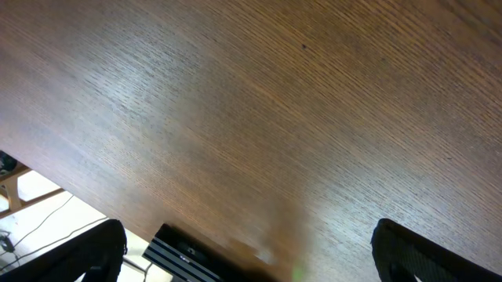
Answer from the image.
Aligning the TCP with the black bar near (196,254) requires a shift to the left.
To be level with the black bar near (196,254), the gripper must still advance 15.0 cm.
